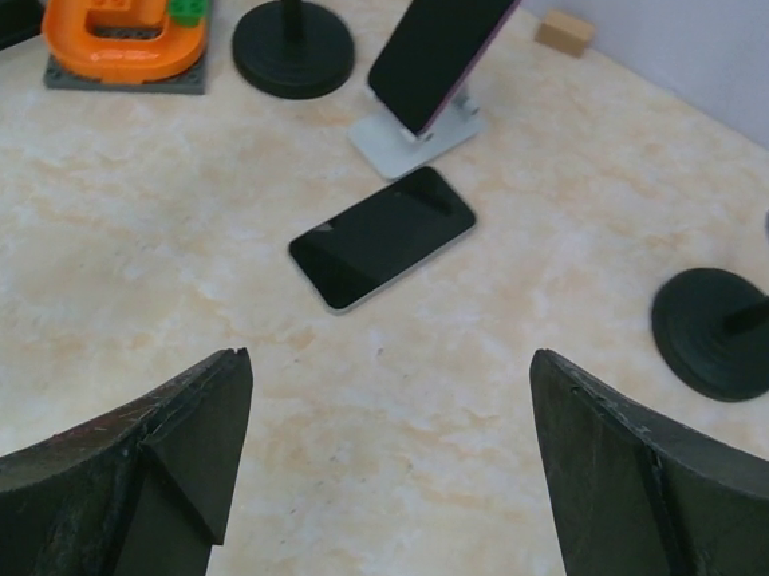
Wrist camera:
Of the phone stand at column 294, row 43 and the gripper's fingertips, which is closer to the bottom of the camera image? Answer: the gripper's fingertips
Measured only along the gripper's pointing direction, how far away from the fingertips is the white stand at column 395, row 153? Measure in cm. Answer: 32.2 cm
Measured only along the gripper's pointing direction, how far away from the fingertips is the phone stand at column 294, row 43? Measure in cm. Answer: 41.8 cm
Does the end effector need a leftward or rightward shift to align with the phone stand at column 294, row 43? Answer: left
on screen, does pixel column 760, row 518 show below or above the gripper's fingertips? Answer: below
